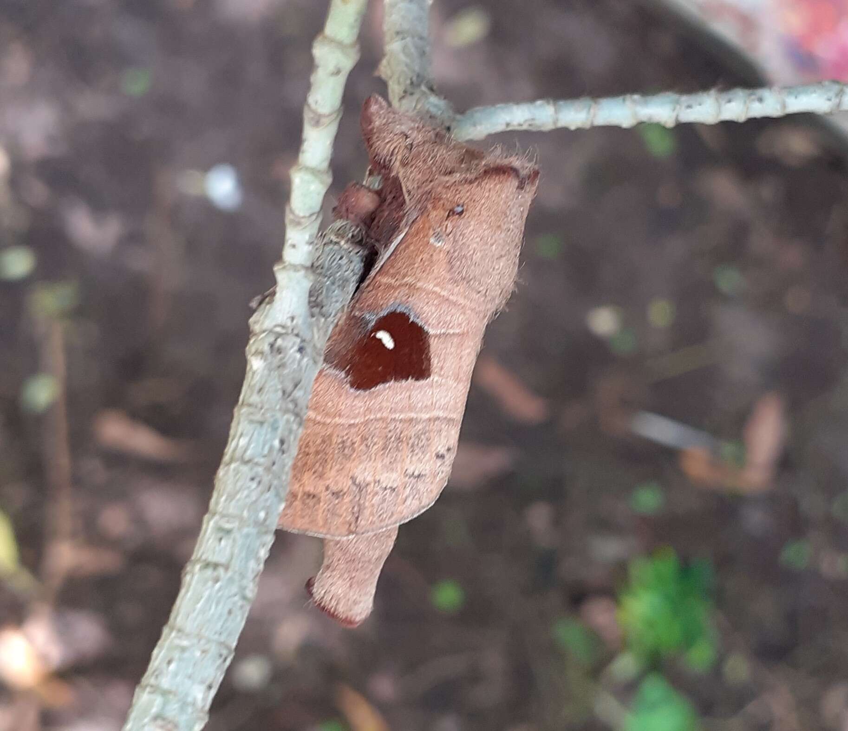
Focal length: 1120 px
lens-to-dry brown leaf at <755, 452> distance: 38.3 cm
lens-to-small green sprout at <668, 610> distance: 36.8 cm
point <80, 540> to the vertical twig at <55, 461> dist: 2.6 cm
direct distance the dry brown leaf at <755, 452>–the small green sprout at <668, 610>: 6.2 cm
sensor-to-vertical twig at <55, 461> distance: 34.8 cm
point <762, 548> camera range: 38.1 cm
